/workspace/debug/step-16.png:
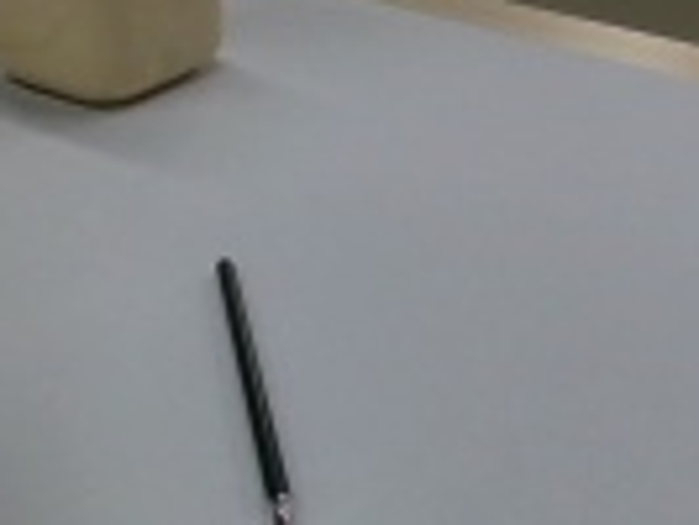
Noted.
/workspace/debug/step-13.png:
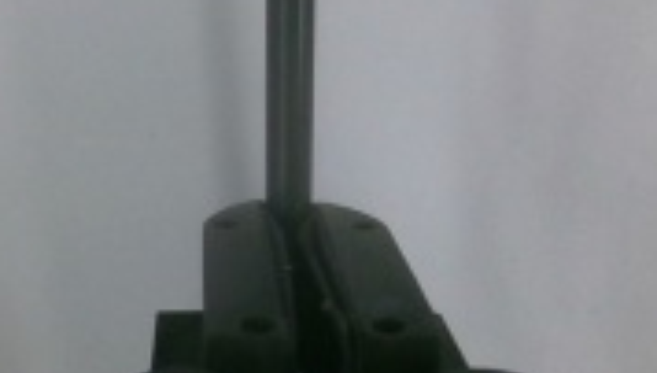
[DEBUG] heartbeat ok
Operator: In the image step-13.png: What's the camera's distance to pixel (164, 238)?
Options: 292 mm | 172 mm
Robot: 172 mm
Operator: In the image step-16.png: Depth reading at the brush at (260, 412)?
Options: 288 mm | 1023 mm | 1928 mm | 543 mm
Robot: 288 mm
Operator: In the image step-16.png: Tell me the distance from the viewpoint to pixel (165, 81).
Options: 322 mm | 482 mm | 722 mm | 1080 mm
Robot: 482 mm
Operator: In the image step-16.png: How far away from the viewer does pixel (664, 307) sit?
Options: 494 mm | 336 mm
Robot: 336 mm
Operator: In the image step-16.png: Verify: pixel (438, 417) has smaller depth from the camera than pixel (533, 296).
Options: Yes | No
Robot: Yes
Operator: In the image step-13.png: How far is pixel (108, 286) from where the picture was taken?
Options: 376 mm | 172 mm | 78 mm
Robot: 172 mm
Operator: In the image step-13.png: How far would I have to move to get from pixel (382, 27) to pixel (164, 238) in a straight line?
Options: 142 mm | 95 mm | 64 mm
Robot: 64 mm
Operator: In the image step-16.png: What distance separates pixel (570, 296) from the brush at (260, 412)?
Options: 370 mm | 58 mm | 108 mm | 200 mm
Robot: 108 mm
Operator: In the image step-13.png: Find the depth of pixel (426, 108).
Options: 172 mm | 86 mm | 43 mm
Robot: 172 mm
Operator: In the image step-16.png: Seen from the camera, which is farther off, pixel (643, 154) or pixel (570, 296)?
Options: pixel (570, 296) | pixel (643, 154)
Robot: pixel (643, 154)
